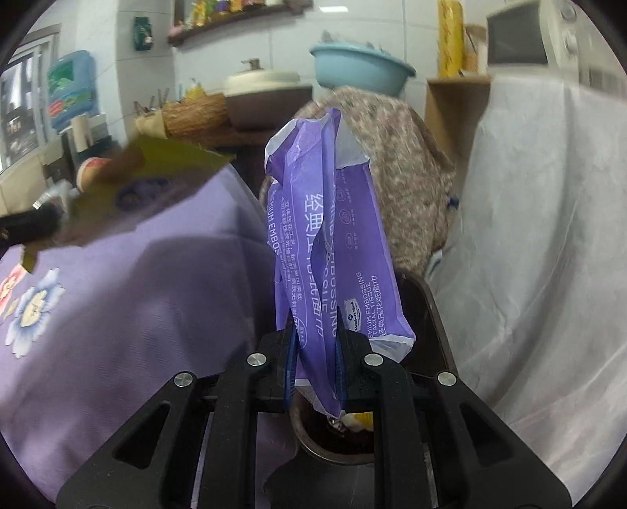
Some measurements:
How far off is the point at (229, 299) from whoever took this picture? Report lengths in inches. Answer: Close to 8.4 in.
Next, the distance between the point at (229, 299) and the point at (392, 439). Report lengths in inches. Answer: I'd say 7.7 in.
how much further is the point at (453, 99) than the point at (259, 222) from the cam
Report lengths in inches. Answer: I'd say 17.0 in.
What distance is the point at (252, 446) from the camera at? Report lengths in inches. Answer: The camera is 1.8 in from the point at (252, 446).
